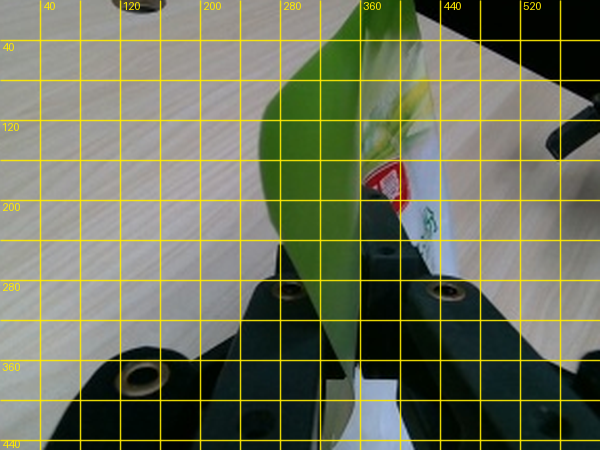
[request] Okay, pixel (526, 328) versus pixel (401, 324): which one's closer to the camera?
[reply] pixel (401, 324)
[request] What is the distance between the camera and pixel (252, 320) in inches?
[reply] 2.8 inches
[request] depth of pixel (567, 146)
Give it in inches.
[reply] 13.0 inches
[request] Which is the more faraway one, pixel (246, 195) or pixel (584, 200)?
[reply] pixel (584, 200)
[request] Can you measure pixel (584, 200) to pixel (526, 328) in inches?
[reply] 6.1 inches
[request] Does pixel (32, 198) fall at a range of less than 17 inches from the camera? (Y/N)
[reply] Y
